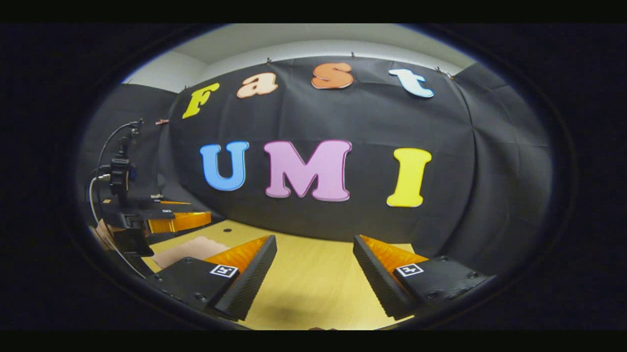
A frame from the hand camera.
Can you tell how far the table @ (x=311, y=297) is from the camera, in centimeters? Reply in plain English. In this image, the depth of the table @ (x=311, y=297) is roughly 32.6 cm.
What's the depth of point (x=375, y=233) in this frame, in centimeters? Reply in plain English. In this image, the depth of point (x=375, y=233) is roughly 62.9 cm.
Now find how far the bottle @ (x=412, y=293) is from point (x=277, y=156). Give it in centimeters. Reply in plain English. This image doesn't seem to have a bottle in it.
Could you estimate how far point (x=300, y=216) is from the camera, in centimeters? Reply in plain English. Along the camera's viewing axis, point (x=300, y=216) is 69.4 cm out.
